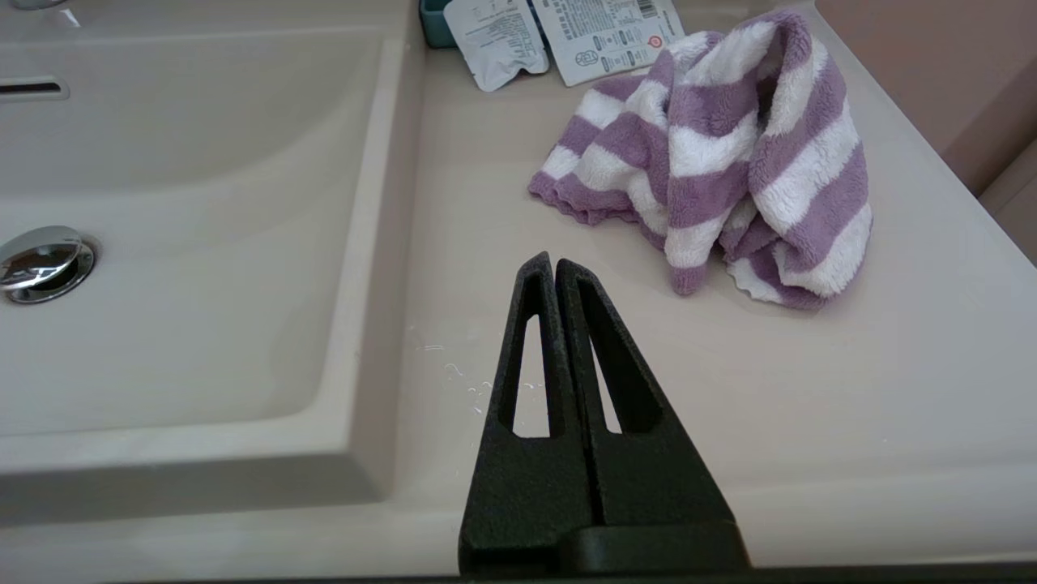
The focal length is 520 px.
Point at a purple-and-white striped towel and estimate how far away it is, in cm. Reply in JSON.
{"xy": [721, 163], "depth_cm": 26.5}
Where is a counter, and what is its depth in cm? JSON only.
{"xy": [810, 389], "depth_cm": 26.5}
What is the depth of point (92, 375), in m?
0.343
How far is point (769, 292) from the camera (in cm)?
29.8
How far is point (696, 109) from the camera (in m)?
0.272
